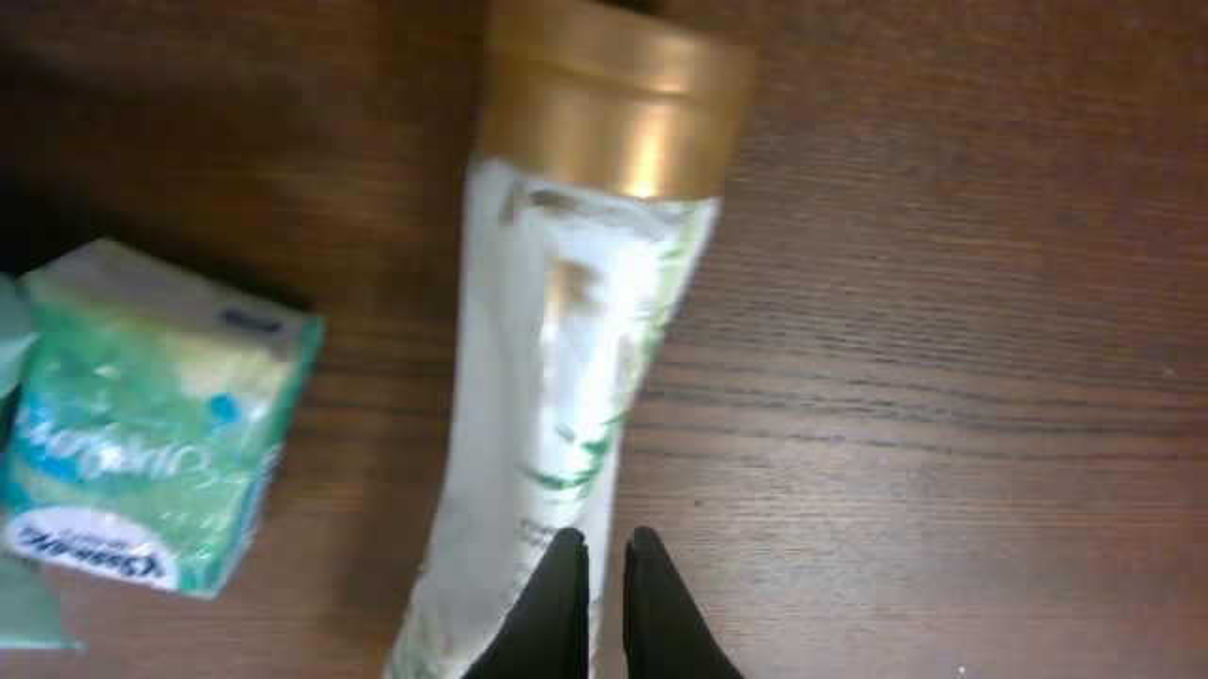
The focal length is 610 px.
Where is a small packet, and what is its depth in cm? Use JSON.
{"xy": [174, 359], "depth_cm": 12.5}
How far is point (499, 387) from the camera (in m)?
0.133
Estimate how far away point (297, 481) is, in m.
0.173
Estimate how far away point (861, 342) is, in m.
0.173
